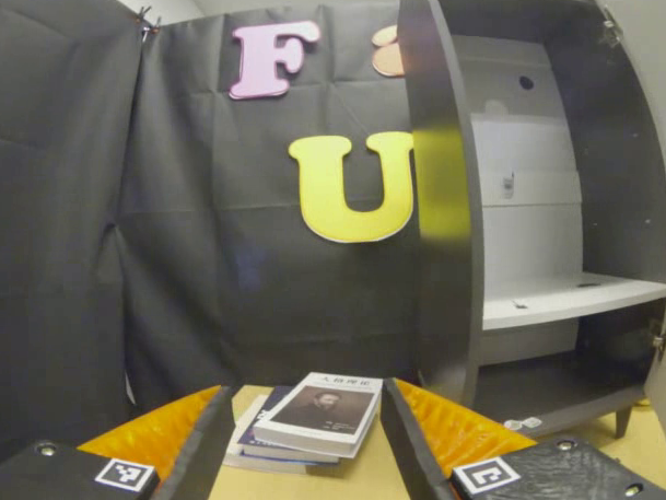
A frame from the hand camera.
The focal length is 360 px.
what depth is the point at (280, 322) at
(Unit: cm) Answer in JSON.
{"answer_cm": 93.2}
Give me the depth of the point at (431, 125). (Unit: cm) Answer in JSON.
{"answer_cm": 50.4}
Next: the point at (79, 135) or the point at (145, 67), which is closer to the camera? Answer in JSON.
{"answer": "point at (79, 135)"}
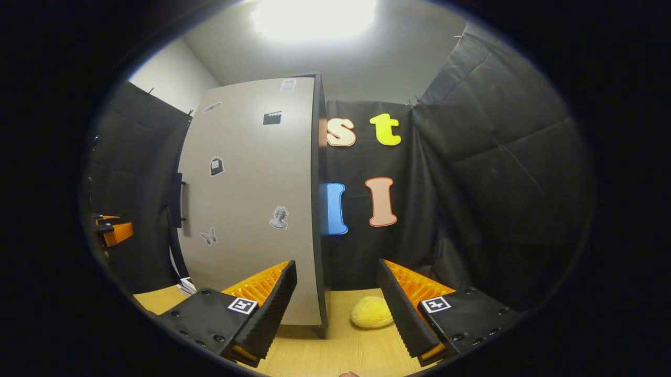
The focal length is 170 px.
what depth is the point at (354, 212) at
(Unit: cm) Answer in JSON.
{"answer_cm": 83.2}
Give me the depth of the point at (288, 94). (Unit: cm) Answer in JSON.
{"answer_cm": 33.7}
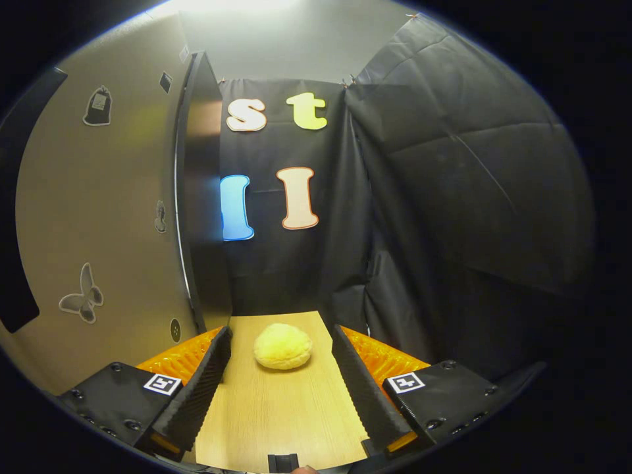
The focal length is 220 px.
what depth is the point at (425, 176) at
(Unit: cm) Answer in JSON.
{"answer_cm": 52.0}
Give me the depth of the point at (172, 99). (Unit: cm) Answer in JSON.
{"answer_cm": 19.2}
